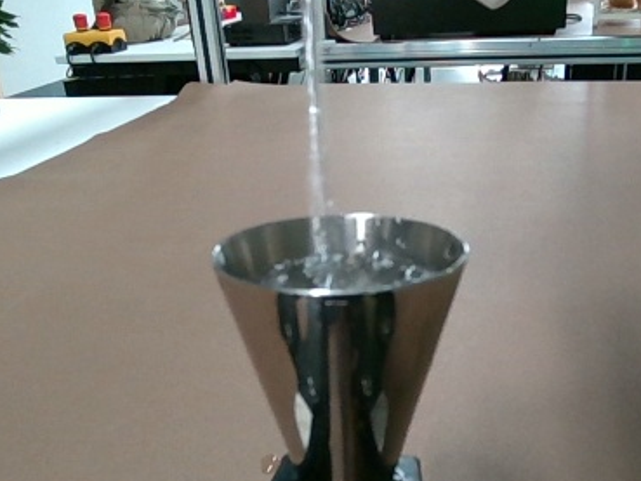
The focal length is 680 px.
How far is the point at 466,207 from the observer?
1.889 ft

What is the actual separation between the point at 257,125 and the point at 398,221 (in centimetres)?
79.3

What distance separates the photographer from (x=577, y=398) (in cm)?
31.8

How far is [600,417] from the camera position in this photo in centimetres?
30.2

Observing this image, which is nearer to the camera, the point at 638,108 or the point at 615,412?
the point at 615,412

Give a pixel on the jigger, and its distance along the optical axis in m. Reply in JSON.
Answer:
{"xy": [339, 360], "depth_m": 0.107}

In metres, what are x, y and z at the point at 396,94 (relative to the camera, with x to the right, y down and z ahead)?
(0.120, -0.225, 1.043)

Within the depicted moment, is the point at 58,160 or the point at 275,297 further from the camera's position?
the point at 58,160

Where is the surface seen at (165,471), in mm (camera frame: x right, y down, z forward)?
(-68, 102, 302)

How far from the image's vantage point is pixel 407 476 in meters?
0.148

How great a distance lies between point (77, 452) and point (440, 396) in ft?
0.572

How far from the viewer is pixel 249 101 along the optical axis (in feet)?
3.510

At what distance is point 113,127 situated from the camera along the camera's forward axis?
38.17 inches

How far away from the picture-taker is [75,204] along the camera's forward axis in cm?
66.7

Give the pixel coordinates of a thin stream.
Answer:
[317, 101]

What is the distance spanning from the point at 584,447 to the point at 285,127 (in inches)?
26.44

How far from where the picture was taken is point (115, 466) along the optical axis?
31.0 centimetres

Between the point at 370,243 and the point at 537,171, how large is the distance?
1.813 feet

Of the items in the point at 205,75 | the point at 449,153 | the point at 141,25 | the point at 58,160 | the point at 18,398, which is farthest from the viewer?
the point at 141,25
